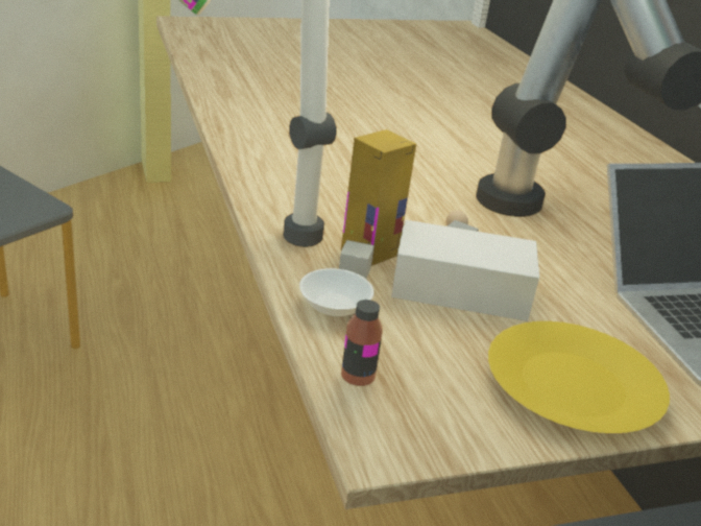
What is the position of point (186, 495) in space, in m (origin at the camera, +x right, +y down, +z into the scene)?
(-0.401, 0.566, 1.988)

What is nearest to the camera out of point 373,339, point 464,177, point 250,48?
point 373,339

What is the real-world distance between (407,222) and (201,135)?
0.644m

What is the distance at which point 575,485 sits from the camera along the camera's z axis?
2.178m

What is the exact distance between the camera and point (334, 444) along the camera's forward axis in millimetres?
967

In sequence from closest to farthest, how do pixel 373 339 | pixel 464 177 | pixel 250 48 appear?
pixel 373 339, pixel 464 177, pixel 250 48

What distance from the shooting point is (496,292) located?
122.4cm

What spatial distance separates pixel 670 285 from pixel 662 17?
424 mm

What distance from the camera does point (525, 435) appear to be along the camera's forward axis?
1019 millimetres

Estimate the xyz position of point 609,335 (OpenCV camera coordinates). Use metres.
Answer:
(0.368, 0.103, 1.192)

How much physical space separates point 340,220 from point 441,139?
0.488 metres

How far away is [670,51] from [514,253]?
40.5 cm

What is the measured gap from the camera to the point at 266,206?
1472mm

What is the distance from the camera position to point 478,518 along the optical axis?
2041mm

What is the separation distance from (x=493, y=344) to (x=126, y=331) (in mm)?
1650

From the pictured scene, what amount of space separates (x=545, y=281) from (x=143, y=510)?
1.140 meters

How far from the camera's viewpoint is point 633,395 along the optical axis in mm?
1103

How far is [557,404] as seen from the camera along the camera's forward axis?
107.3 cm

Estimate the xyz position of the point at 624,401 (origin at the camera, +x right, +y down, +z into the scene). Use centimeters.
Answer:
(35.7, 18.0, 109.5)

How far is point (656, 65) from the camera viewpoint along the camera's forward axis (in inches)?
51.92

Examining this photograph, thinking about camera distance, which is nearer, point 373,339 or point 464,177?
point 373,339

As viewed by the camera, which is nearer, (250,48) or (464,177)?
(464,177)
